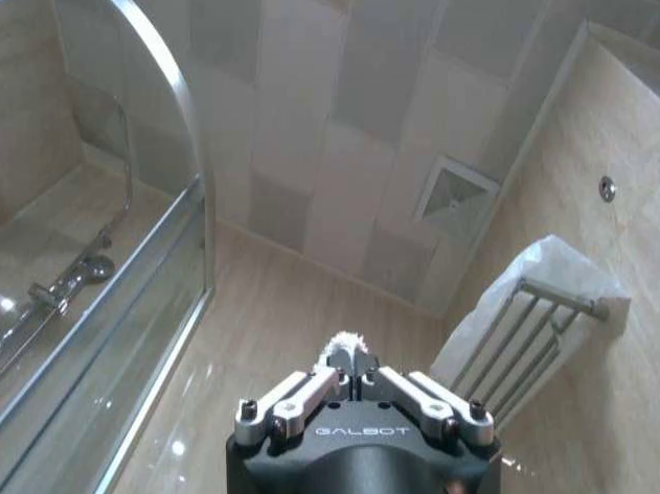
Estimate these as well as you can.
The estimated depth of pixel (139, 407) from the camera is 4 ft.
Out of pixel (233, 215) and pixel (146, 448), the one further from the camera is pixel (233, 215).
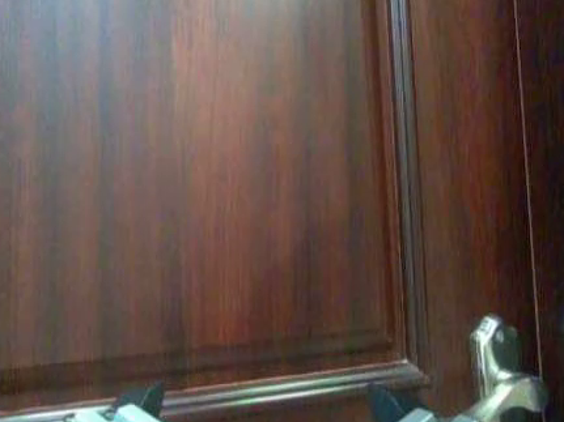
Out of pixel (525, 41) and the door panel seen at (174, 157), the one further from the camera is pixel (525, 41).
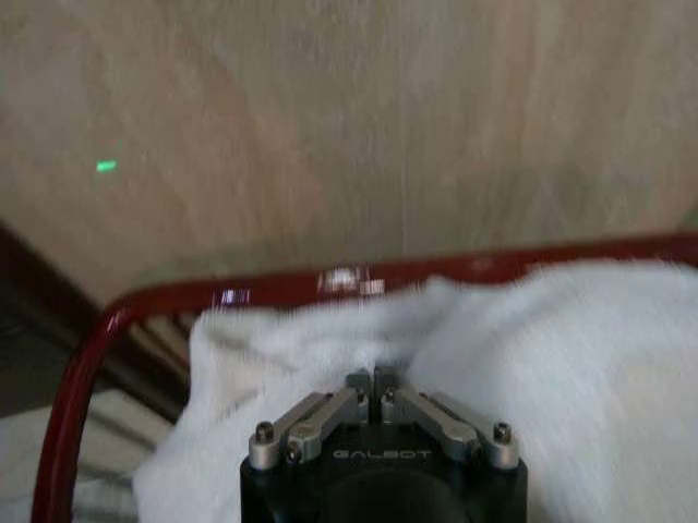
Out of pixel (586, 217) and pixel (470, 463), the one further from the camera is pixel (586, 217).
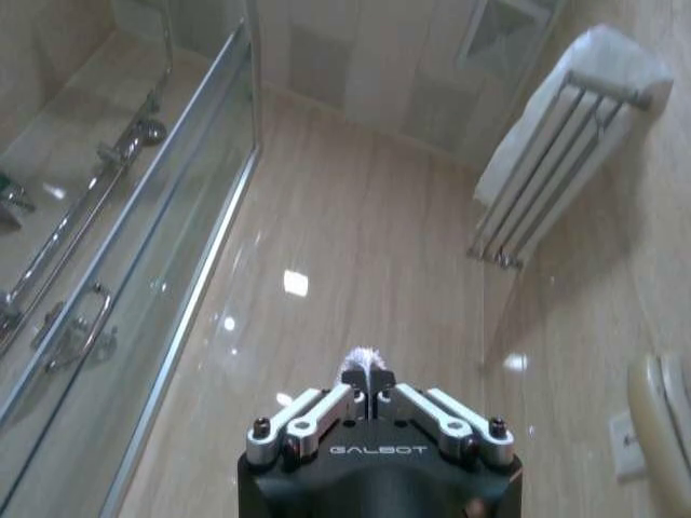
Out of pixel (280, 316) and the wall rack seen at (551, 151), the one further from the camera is pixel (280, 316).
